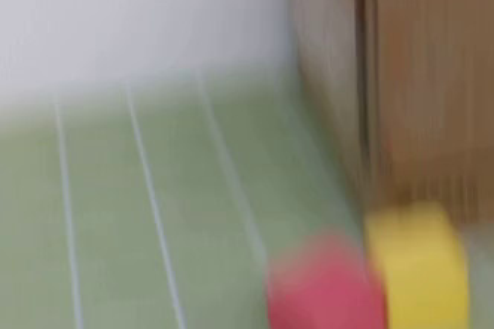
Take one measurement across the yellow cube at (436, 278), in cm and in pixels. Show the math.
True size ≈ 3.6 cm
Opposite edges: (386, 289), (466, 272)
Size in the image = √((466 − 386)² + (289 − 272)²) = 82 px
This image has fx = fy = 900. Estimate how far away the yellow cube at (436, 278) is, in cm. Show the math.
Depth = focal length × true size / size in the image = 900 × 3.6 / 82 = 39.5 cm
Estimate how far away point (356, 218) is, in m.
0.498
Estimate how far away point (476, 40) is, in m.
0.391
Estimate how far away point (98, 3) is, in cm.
61.2
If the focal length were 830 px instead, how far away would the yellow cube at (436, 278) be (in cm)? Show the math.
Depth = focal length × true size / size in the image = 830 × 3.6 / 82 = 36.4 cm
